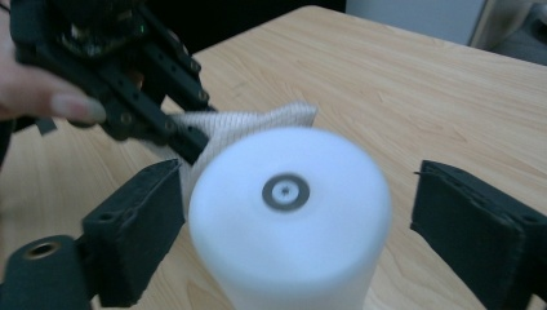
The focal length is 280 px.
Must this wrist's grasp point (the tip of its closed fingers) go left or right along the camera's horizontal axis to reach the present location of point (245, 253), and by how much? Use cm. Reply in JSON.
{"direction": "left", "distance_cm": 1.9}

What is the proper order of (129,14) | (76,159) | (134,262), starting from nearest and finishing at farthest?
(134,262) → (129,14) → (76,159)

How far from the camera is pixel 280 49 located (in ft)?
1.507

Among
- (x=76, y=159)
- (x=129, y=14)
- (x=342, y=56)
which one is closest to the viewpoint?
(x=129, y=14)

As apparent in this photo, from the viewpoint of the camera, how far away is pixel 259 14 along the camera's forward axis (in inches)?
34.91

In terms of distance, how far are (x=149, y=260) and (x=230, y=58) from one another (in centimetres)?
43.2

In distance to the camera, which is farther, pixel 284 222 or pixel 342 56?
pixel 342 56

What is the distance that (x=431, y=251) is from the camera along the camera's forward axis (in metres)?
0.207

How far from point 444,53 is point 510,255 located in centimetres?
41.5

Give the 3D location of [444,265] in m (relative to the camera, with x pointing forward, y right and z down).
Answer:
(0.199, 0.123, 0.079)

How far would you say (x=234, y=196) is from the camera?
117 mm

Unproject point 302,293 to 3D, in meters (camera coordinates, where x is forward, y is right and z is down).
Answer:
(0.093, 0.010, 0.046)

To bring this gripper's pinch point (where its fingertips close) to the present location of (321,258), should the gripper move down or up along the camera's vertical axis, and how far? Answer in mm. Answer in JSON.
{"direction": "down", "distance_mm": 28}

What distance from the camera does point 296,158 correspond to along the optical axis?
12.7 centimetres

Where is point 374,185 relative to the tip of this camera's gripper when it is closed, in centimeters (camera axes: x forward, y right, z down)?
(0.2, 3.3, 0.4)

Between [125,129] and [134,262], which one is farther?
[125,129]

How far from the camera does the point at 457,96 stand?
0.324 m

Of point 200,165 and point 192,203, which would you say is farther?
point 200,165

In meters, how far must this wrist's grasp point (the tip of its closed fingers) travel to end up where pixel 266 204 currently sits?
0.016

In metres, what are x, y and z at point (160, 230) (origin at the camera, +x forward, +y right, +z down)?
(0.078, -0.031, 0.021)

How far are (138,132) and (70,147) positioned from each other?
26.6 cm

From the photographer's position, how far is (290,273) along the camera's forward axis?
96 mm

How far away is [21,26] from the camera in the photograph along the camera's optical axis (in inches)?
5.07

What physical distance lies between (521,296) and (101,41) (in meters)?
0.191

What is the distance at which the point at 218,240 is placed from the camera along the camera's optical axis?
0.105 meters

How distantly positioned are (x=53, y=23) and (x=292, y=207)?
0.472ft

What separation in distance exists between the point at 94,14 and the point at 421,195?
166mm
